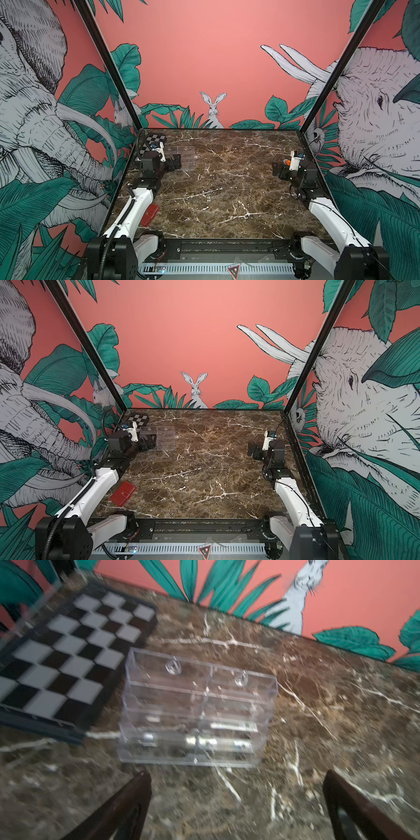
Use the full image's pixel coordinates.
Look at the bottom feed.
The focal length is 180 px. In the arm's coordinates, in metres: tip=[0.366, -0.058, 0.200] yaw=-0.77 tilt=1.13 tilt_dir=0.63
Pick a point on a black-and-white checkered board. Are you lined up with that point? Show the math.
Black-and-white checkered board: at (62, 659)
Spot straight below the gripper: (189, 802)
Gap right in the image ~ -0.200 m
Gap up in the image ~ 0.149 m
Image right, in the arm's axes = (cos(yaw), sin(yaw)) = (cos(-0.77), sin(-0.77)) = (0.718, -0.696)
Image up, in the arm's axes = (-sin(yaw), cos(yaw)) = (0.696, 0.718)
Move = gap right * image right + gap up * image up = -0.200 * (0.718, -0.696) + 0.149 * (0.696, 0.718) = (-0.040, 0.246) m
New position = tip + move = (0.366, -0.058) + (-0.040, 0.246) = (0.326, 0.188) m
Distance to move = sqrt((-0.040)**2 + 0.246**2) = 0.249 m
Lined up (within 0.02 m)? 0.249 >= 0.02, so no
